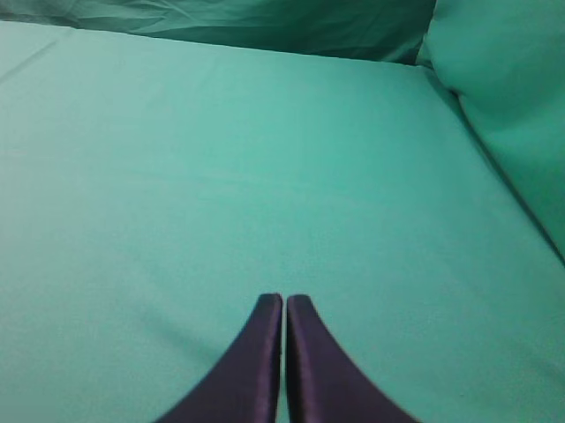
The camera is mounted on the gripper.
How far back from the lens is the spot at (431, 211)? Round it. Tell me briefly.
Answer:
Looks like 14 inches.
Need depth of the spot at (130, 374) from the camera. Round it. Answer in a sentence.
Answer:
Its depth is about 9 inches.
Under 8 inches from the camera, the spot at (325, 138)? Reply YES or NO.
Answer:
NO
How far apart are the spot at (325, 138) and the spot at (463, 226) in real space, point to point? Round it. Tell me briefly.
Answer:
approx 6 inches
